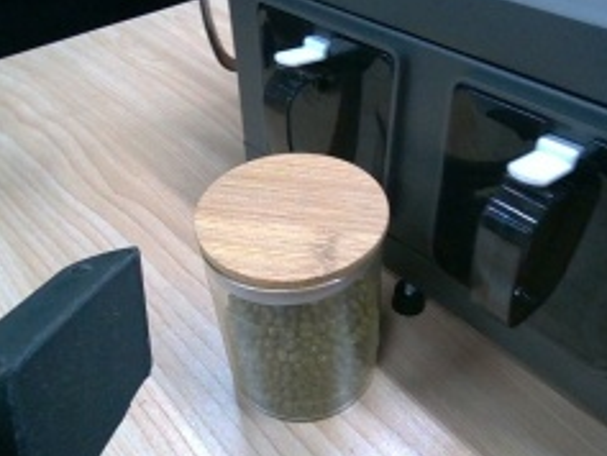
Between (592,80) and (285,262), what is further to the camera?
(285,262)

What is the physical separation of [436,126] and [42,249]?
9.09 inches

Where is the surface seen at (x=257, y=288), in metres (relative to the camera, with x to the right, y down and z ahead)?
(-0.014, 0.019, 0.174)

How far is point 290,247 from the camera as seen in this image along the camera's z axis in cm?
18.0

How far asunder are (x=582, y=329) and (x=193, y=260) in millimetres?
195

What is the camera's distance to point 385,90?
0.21 m

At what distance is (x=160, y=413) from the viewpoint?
0.23 m

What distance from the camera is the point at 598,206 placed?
15.9 cm

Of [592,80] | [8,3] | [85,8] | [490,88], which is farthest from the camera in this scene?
[85,8]

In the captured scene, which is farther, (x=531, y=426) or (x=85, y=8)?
(x=85, y=8)

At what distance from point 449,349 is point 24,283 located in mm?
218

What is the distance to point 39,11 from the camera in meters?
1.16

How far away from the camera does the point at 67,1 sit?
1183 mm

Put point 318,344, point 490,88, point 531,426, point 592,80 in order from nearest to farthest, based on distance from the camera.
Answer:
point 592,80 < point 490,88 < point 318,344 < point 531,426

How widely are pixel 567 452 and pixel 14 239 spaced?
0.30m

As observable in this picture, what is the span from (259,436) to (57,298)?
0.542 ft

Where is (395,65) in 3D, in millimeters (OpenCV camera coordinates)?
(33, -58, 198)

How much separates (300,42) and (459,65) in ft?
0.26

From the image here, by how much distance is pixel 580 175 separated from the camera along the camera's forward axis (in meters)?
0.15

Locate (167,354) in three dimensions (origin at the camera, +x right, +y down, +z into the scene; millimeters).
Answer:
(-61, 58, 256)

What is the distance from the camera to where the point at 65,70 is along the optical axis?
1.599 feet

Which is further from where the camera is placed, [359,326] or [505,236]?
[359,326]

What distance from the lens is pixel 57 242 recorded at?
321 mm
